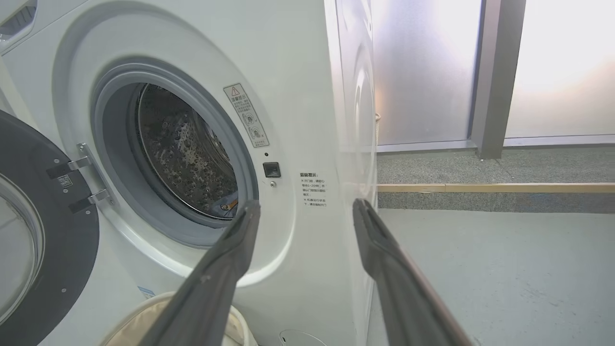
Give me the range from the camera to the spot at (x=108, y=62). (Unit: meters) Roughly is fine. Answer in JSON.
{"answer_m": 0.31}

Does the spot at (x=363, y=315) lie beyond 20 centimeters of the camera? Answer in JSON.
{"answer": true}

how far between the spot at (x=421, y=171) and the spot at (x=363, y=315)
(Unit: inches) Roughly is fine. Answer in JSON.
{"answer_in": 24}

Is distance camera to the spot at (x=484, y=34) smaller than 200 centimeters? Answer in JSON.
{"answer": true}

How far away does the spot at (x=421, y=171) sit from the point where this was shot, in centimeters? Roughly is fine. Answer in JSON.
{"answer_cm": 89}

